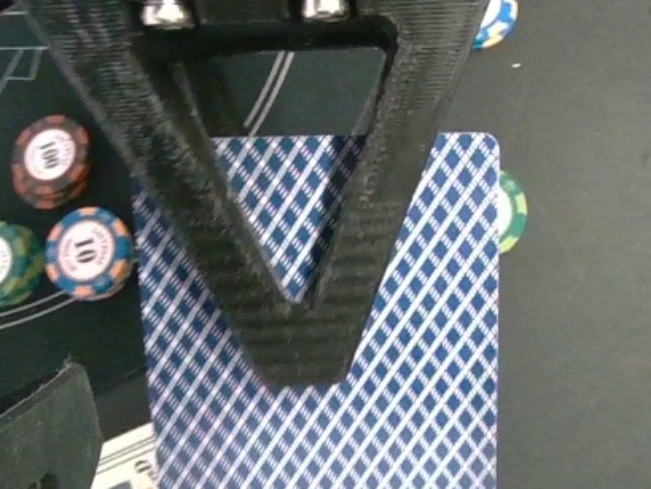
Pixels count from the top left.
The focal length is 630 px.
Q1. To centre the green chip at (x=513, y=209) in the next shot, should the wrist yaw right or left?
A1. right

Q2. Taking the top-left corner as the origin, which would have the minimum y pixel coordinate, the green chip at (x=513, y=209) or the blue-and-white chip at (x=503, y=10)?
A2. the blue-and-white chip

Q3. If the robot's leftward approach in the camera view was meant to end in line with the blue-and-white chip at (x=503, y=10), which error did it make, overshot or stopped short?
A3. overshot

